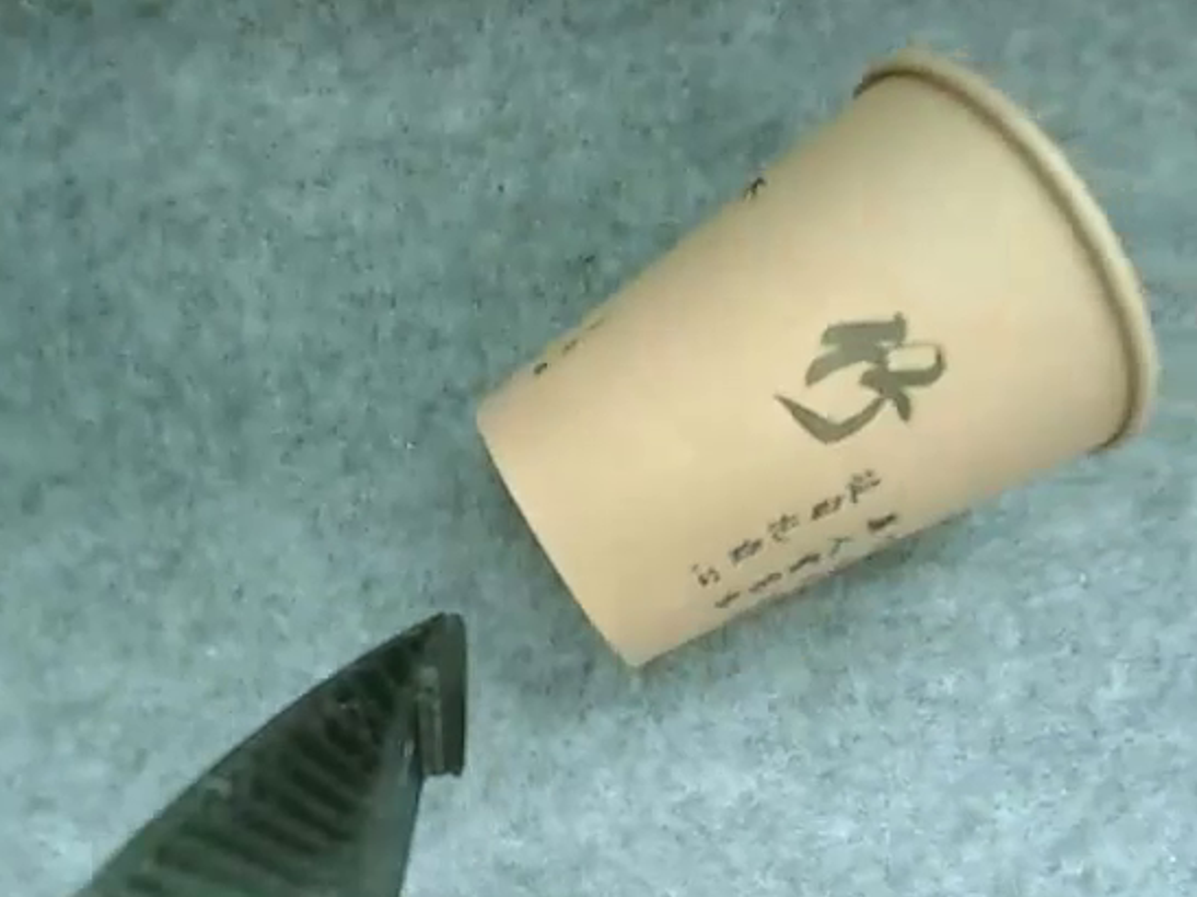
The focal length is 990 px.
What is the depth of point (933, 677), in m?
0.207
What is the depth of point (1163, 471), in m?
0.208
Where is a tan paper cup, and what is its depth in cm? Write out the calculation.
Pixel: (898, 331)
Endpoints: (530, 526), (1092, 199)
Size in the image = √((1092 − 530)² + (526 − 199)²) = 650 px
True size ≈ 8.9 cm
Depth = focal length × true size ÷ size in the image = 990 × 8.9 ÷ 650 = 13.6 cm
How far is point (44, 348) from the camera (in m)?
0.216
